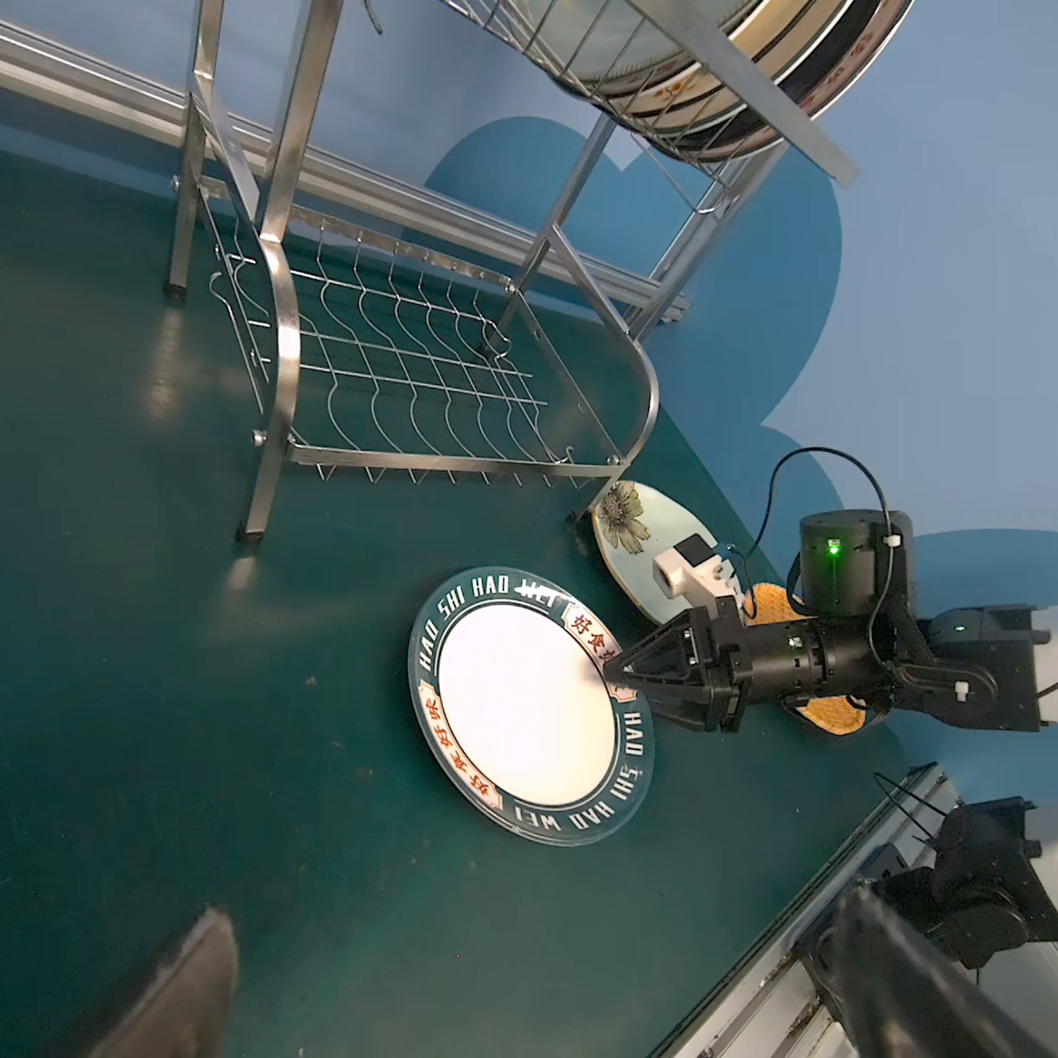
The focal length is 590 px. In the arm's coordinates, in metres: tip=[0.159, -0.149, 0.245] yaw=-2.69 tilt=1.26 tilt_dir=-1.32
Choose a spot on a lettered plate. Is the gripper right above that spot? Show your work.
Lettered plate: pixel (537, 736)
Where the gripper would land: (227, 1053)
Offset right in the picture ≈ 0.147 m
Offset up in the picture ≈ 0.171 m
Picture right, in the arm's axes = (cos(yaw), sin(yaw)) = (cos(-2.69), sin(-2.69)) = (-0.900, -0.436)
Picture up, in the arm's axes = (-sin(yaw), cos(yaw)) = (0.436, -0.900)
Move = offset right × picture right + offset up × picture up = 0.147 × (-0.900, -0.436) + 0.171 × (0.436, -0.900) = (-0.058, -0.218) m
New position = tip + move = (0.159, -0.149) + (-0.058, -0.218) = (0.101, -0.367) m
Length of the move = √((-0.058)² + (-0.218)²) = 0.226 m
Lined up (within 0.02 m)? 0.226 ≥ 0.02, so no
